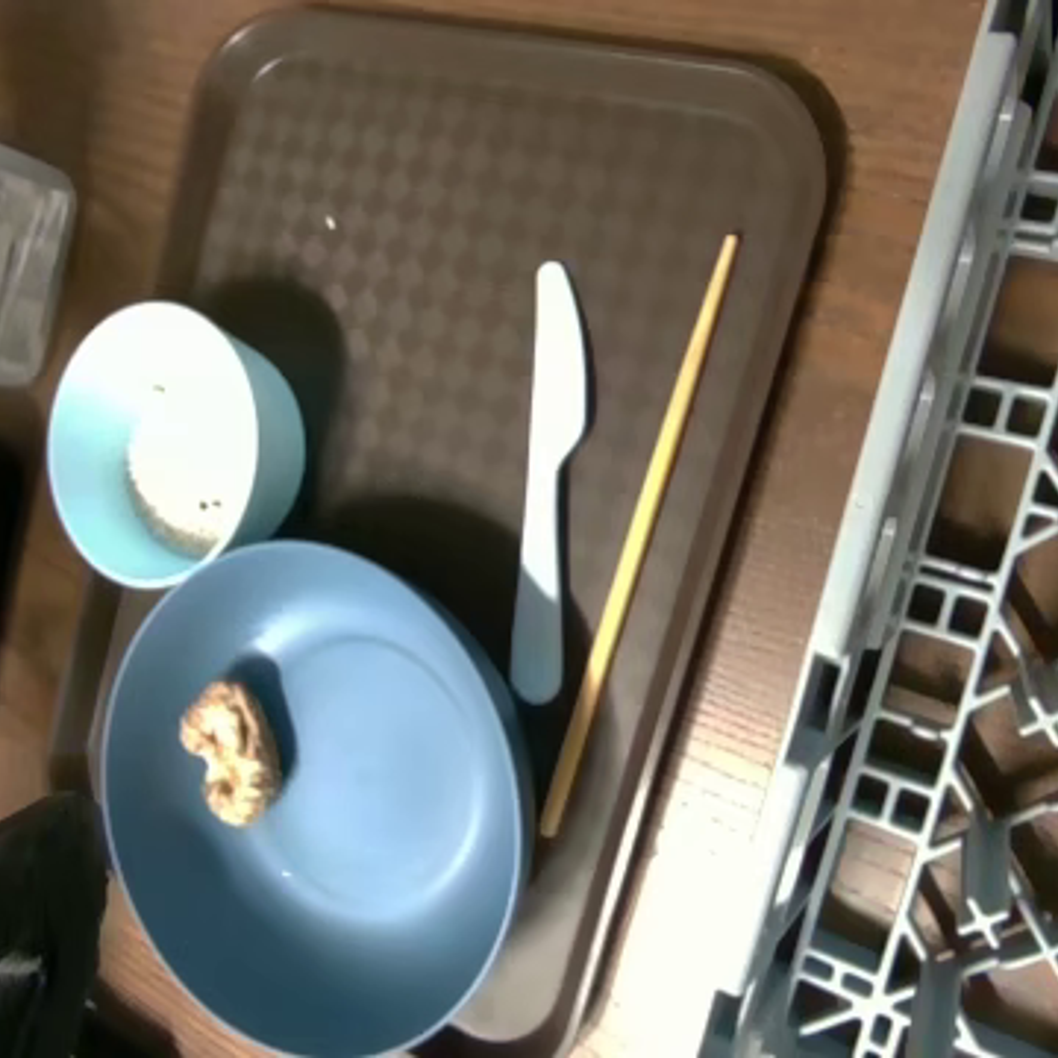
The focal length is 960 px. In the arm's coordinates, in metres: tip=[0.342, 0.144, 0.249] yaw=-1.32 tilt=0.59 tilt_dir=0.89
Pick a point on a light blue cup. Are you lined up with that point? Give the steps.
Light blue cup: pixel (157, 348)
Spot straight below the gripper: (851, 676)
Error right in the picture ≈ -0.313 m
Error up in the picture ≈ 0.125 m
Picture right, in the arm's axes = (cos(yaw), sin(yaw)) = (cos(-1.32), sin(-1.32)) = (0.248, -0.969)
Picture up, in the arm's axes = (-sin(yaw), cos(yaw)) = (0.969, 0.248)
Move = error right × picture right + error up × picture up = -0.313 × (0.248, -0.969) + 0.125 × (0.969, 0.248) = (0.044, 0.334) m
Target = tip + move = (0.342, 0.144) + (0.044, 0.334) = (0.386, 0.478) m
Length of the move = √(0.044² + 0.334²) = 0.337 m
Lined up (within 0.02 m)? 0.337 ≥ 0.02, so no
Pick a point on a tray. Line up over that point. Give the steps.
Tray: pixel (424, 157)
Spot straight below the gripper: (851, 676)
Error right in the picture ≈ -0.184 m
Error up in the picture ≈ 0.200 m
Picture right, in the arm's axes = (cos(yaw), sin(yaw)) = (cos(-1.32), sin(-1.32)) = (0.248, -0.969)
Picture up, in the arm's axes = (-sin(yaw), cos(yaw)) = (0.969, 0.248)
Move = error right × picture right + error up × picture up = -0.184 × (0.248, -0.969) + 0.200 × (0.969, 0.248) = (0.148, 0.228) m
Target = tip + move = (0.342, 0.144) + (0.148, 0.228) = (0.490, 0.372) m
Length of the move = √(0.148² + 0.228²) = 0.272 m
Lined up already (within 0.02 m)? 0.272 ≥ 0.02, so no
